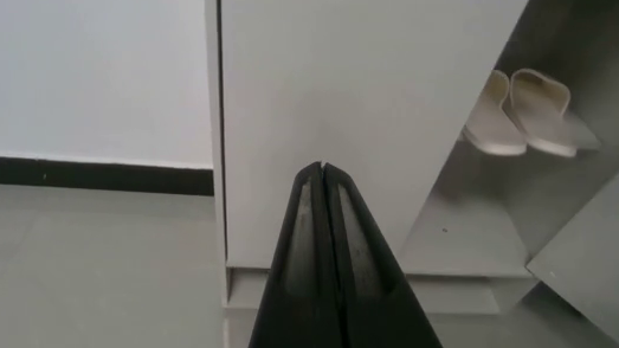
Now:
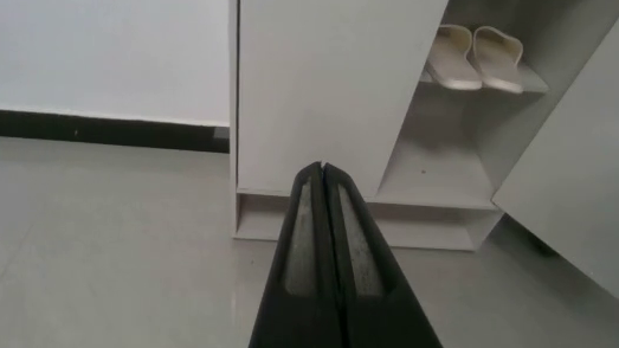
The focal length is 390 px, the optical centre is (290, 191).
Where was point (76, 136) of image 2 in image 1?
[45, 181]
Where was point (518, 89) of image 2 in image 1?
[570, 152]
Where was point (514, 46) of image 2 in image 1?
[558, 92]
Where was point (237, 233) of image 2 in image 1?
[228, 303]
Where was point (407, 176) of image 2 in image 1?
[426, 237]
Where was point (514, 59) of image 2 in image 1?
[558, 108]
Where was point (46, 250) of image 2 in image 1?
[1, 329]
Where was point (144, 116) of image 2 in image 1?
[122, 159]
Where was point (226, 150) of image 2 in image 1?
[216, 196]
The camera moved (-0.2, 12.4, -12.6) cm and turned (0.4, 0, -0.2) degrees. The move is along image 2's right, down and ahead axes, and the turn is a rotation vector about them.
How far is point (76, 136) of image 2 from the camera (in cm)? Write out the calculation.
In image 1: (45, 181)
Lens distortion: small
With the camera's turn undone = (45, 181) rotated by (-0.4, 0, 0.2) degrees = (45, 183)
Shift in y = 183 - 136 = 47 px
Pixels from centre = 183 - 191 = -8 px
Depth = (focal length · move down - pixels from centre · move ahead) / shift = (390 · 12.4 - (-8) · (-12.6)) / 47 = (4836 - 100.8) / 47 = 4735.2 / 47 = 100.7 cm
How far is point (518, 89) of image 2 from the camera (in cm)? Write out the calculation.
In image 1: (570, 152)
Lens distortion: small
With the camera's turn undone = (570, 152) rotated by (-0.4, 0, 0.2) degrees = (570, 156)
Shift in y = 156 - 89 = 67 px
Pixels from centre = 156 - 191 = -35 px
Depth = (focal length · move down - pixels from centre · move ahead) / shift = (390 · 12.4 - (-35) · (-12.6)) / 67 = (4836 - 441) / 67 = 4395 / 67 = 65.6 cm
